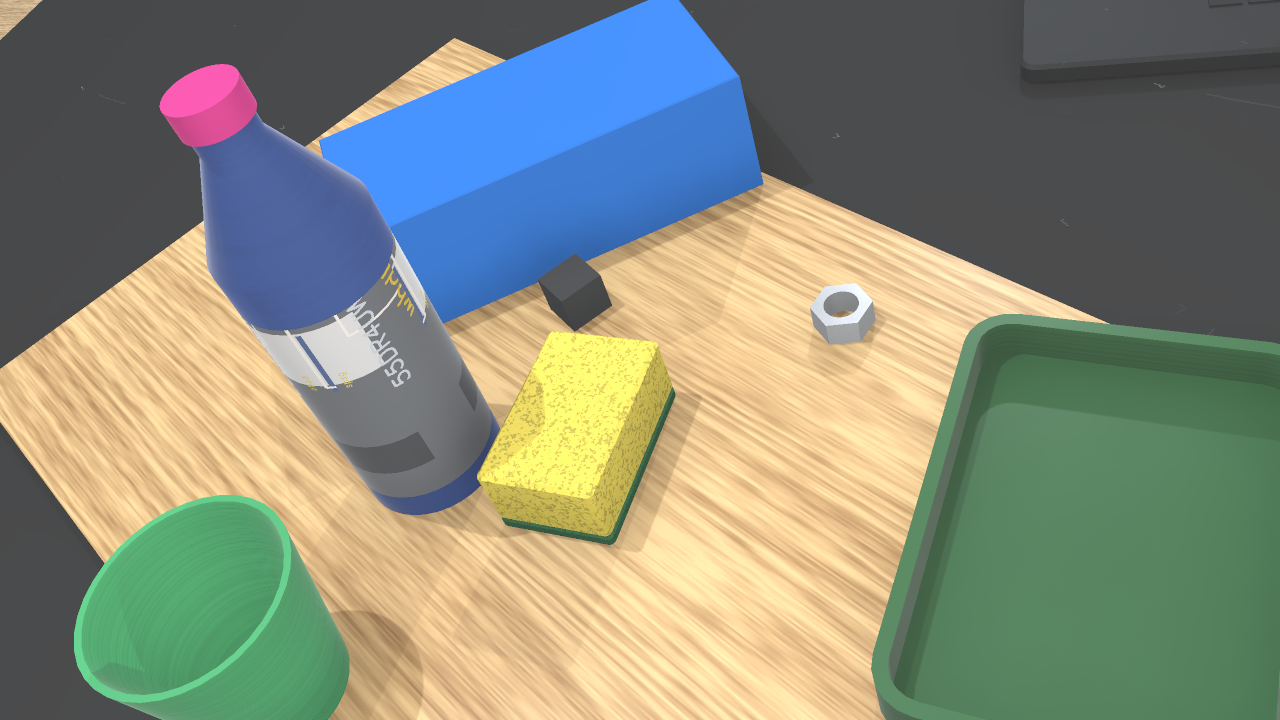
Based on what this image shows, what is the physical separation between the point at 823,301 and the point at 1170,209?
0.569 feet

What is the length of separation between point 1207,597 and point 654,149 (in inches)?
12.97

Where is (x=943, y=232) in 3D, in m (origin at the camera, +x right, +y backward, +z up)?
(0.153, -0.579, 0.064)

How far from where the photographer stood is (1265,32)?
598mm

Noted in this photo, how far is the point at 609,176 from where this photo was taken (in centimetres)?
59.5

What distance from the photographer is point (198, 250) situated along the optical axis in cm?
72.9

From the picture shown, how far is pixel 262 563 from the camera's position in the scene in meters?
0.489

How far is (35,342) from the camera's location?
0.713m

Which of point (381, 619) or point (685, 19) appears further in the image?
point (685, 19)

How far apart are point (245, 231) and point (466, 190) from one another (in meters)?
0.168

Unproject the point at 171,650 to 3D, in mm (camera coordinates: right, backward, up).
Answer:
(-196, -481, -122)

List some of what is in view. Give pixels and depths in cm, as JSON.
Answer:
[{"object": "bottle", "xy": [332, 300], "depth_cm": 44.0}, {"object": "box", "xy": [556, 154], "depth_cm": 57.6}]

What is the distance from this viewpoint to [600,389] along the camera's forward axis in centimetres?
51.1

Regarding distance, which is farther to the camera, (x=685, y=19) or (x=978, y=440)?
(x=685, y=19)

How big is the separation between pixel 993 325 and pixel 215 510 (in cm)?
33.8

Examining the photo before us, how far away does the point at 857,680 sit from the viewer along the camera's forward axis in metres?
0.435

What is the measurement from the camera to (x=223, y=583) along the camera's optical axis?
0.494m

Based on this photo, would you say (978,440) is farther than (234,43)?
No
